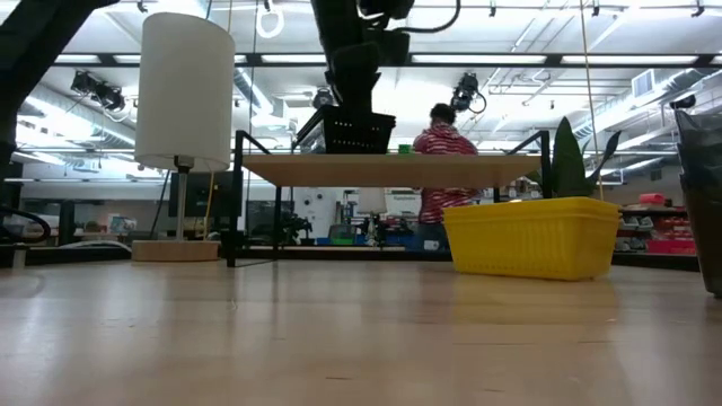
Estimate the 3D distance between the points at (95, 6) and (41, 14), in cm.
6.0
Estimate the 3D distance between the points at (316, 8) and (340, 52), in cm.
11.3
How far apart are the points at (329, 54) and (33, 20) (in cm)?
32.0
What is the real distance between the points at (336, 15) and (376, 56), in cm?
10.1
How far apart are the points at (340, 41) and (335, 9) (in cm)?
3.8
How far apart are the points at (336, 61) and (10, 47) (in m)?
0.341
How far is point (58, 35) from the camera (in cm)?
41.4
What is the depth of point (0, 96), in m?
0.388
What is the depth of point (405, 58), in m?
0.483
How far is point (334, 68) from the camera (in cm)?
40.9
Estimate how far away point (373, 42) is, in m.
0.405
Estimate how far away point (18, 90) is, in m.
0.404
